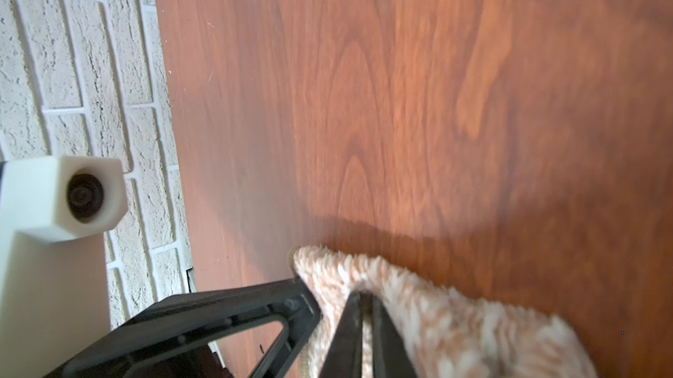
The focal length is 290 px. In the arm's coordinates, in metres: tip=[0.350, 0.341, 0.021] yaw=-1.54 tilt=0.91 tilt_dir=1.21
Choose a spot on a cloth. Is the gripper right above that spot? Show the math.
Cloth: pixel (488, 351)
Spot straight below the gripper: (394, 300)
Error right in the picture: about 0.038 m
Error up in the picture: about 0.013 m, after correcting for the viewing angle (in raw pixels, the point is below the landing spot)
Picture right, in the arm's axes = (cos(yaw), sin(yaw)) = (cos(-1.54), sin(-1.54)) = (0.031, -1.000)
Picture up, in the arm's axes = (-sin(yaw), cos(yaw)) = (1.000, 0.031)
Move = error right * picture right + error up * picture up = 0.038 * (0.031, -1.000) + 0.013 * (1.000, 0.031) = (0.014, -0.038) m
New position = tip + move = (0.350, 0.341) + (0.014, -0.038) = (0.364, 0.303) m
Length of the move = sqrt(0.014^2 + (-0.038)^2) = 0.040 m
Lined up (within 0.02 m)? 0.040 >= 0.02, so no
